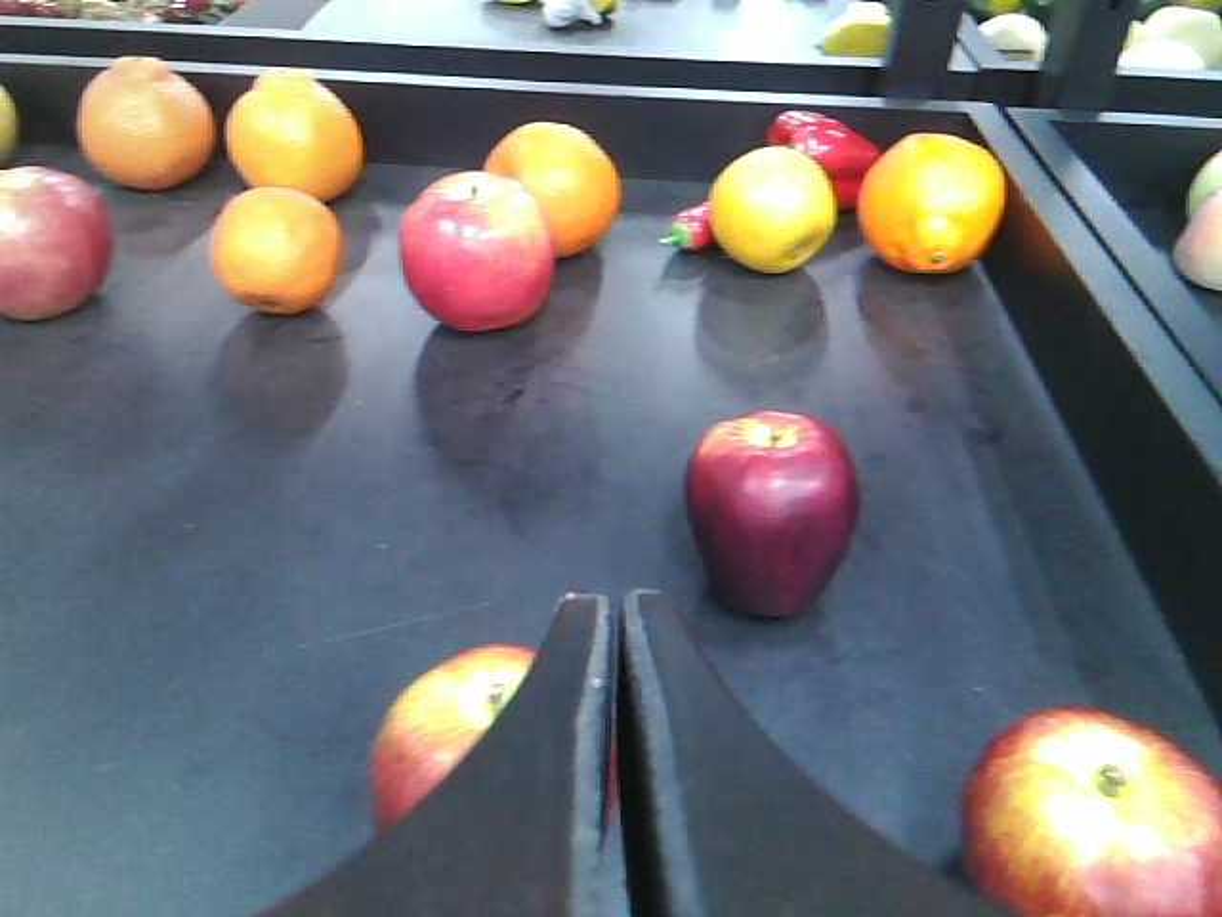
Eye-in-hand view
Pushing it toward the image centre, which direction does the tray @ [264, 516] go: right or left?
right
Suppose the bright red apple @ [774, 501] stays put and the dark red apple @ [58, 228] is blown away from it. Would the dark red apple @ [58, 228] drift to the right in the photo?
no
Taking image rows numbered from the bottom, is the row of the dark red apple @ [58, 228] minus the row of the bright red apple @ [774, 501] positive or negative?
positive
If the camera had to dodge the dark red apple @ [58, 228], which way should it dodge, right or left?
right
